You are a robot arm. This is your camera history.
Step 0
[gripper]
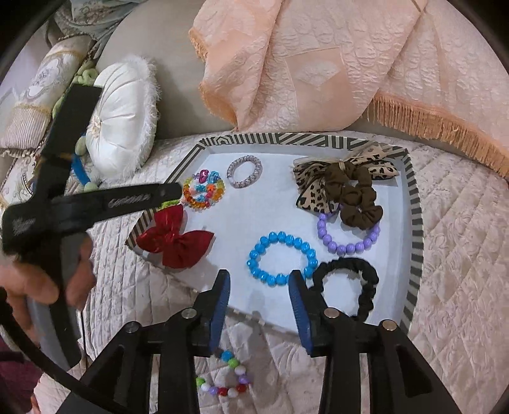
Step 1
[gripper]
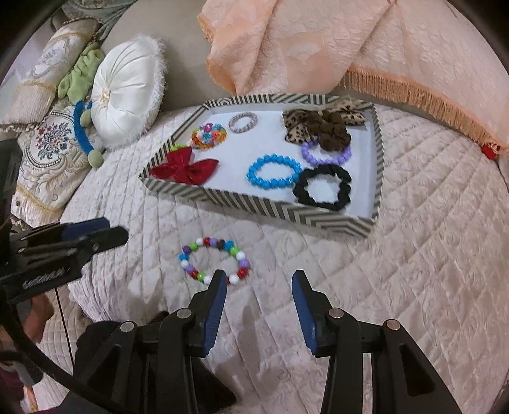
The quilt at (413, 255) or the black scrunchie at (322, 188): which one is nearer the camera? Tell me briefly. The quilt.
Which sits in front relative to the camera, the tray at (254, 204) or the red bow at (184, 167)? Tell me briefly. It looks like the tray is nearer.
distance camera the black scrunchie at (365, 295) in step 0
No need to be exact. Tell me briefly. Estimated at 139 millimeters.
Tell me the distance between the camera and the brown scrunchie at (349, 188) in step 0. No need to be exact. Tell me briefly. I'd estimate 180 millimeters.
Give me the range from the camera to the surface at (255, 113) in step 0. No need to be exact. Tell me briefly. Estimated at 329 millimeters.
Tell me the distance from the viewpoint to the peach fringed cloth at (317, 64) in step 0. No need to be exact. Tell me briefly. 204 millimeters, roughly.
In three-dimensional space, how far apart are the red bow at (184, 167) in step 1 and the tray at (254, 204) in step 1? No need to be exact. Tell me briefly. The distance is about 140 millimeters.
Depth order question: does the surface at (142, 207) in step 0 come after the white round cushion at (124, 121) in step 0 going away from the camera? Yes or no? No.
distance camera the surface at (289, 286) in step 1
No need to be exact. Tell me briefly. Its depth is about 168 millimeters.
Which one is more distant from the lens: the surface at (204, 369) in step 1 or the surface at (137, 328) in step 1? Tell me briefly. It's the surface at (204, 369) in step 1.
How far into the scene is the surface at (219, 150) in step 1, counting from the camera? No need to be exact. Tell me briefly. Approximately 295 millimeters.
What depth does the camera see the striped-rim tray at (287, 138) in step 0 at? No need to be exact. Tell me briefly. Depth: 255 millimeters.
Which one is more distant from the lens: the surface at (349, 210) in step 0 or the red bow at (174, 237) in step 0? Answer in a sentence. The farther one is the red bow at (174, 237) in step 0.
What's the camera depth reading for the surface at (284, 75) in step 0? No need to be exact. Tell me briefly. I'd say 251 millimeters.
